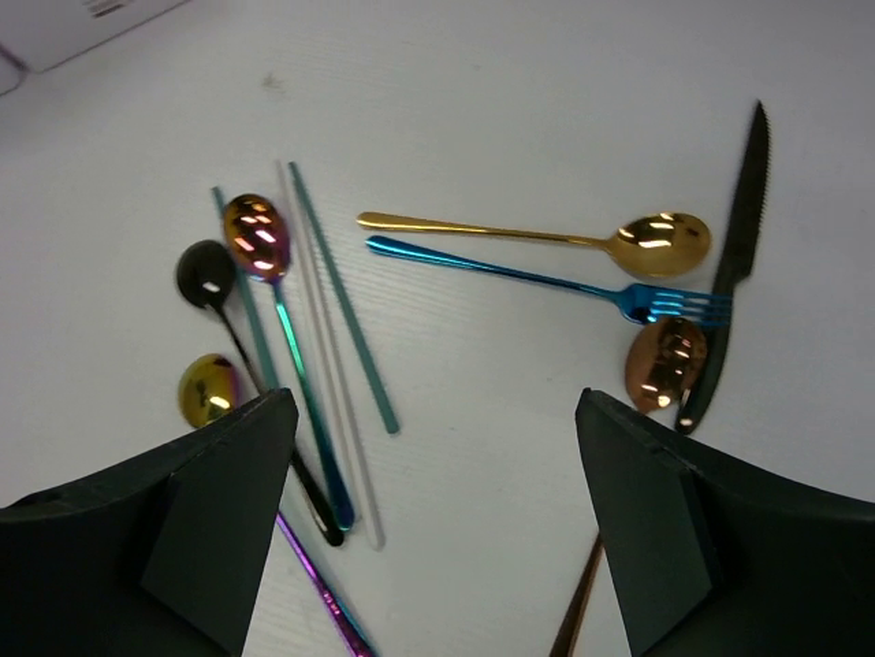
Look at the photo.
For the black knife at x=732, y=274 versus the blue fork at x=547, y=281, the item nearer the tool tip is the blue fork.
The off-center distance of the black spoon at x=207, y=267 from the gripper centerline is fourteen centimetres to the left.
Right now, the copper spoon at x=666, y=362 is nineteen centimetres from the gripper tips.
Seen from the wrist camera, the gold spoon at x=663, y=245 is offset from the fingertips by thirteen centimetres to the right.
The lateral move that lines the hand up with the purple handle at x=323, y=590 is six centimetres to the left.
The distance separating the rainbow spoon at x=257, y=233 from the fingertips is twenty-two centimetres.
